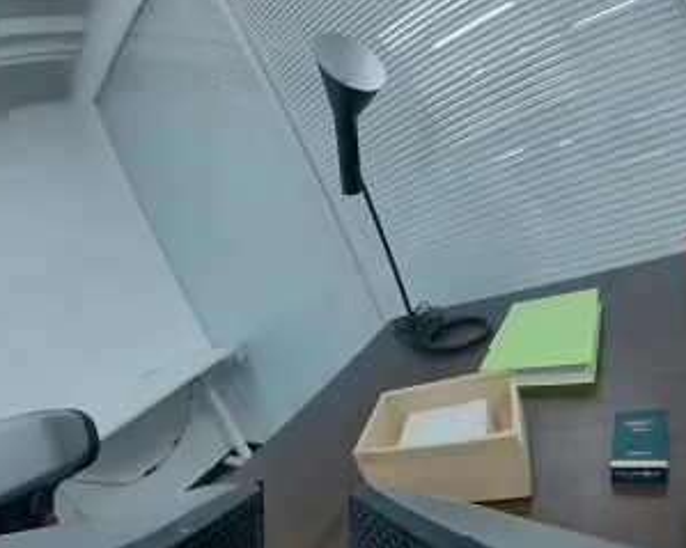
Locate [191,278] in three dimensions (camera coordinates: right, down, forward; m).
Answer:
(-0.773, 0.013, 1.668)

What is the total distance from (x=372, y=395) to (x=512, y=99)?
73.0 cm

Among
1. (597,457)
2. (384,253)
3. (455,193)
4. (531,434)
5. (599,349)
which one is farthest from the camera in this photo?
(384,253)

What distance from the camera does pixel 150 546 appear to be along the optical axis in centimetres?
5.4

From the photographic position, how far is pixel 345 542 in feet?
0.969

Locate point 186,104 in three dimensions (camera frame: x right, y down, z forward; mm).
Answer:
(-624, -718, 1288)

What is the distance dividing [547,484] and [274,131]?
3.855ft

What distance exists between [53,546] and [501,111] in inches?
37.64

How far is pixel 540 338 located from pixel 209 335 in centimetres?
165.3

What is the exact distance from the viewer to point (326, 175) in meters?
1.090

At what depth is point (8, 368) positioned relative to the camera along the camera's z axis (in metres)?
1.094

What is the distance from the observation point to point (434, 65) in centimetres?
80.5

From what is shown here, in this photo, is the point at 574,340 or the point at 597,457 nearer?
the point at 597,457

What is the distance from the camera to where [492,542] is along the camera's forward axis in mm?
62

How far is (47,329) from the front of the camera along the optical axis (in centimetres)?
126.4

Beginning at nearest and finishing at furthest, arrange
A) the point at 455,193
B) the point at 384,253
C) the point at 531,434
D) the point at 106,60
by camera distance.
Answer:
the point at 531,434, the point at 455,193, the point at 384,253, the point at 106,60

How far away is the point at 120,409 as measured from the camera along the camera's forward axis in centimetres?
126.9

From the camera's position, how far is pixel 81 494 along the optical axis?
1.105 metres

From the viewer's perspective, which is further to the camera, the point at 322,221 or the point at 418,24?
the point at 322,221

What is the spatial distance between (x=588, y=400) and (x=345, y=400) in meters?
0.410

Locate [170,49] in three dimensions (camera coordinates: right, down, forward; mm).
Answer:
(-685, -961, 1228)

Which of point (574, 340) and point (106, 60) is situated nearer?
point (574, 340)

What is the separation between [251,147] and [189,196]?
0.457 metres
